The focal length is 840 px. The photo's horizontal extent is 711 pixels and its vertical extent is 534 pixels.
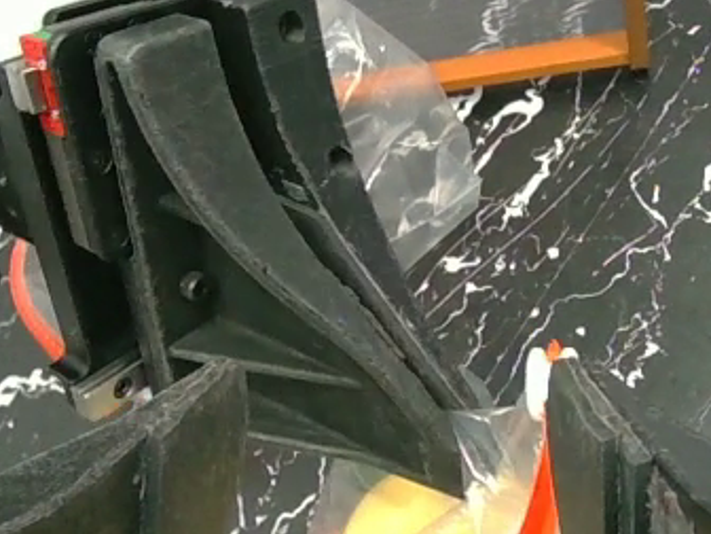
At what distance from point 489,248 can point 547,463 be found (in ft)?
0.956

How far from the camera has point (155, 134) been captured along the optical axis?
167 millimetres

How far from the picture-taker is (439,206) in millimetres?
485

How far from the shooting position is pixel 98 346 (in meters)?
0.209

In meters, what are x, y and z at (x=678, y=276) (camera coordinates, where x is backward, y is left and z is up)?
(-0.417, -0.167, -0.005)

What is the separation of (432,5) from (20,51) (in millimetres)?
422

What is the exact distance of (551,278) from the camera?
44.2cm

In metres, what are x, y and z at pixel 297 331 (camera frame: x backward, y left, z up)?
(-0.194, 0.013, -0.015)

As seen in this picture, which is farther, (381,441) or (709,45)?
(709,45)

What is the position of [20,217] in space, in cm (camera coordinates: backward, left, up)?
(-21.9, 8.4, 1.2)

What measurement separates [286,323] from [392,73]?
1.002 ft

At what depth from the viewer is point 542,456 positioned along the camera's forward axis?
0.586ft

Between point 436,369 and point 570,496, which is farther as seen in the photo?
point 436,369

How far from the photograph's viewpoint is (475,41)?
528 mm

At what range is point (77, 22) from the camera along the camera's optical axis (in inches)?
6.60

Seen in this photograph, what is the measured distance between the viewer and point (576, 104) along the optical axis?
483mm

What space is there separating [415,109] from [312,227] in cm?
30.9

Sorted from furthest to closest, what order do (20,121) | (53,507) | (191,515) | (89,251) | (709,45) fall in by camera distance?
1. (709,45)
2. (89,251)
3. (20,121)
4. (191,515)
5. (53,507)

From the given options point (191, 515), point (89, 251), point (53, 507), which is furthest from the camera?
point (89, 251)

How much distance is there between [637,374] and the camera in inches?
15.85

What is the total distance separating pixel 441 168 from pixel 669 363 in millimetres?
177

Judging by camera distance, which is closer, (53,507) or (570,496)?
(53,507)

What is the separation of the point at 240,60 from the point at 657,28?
38.0cm
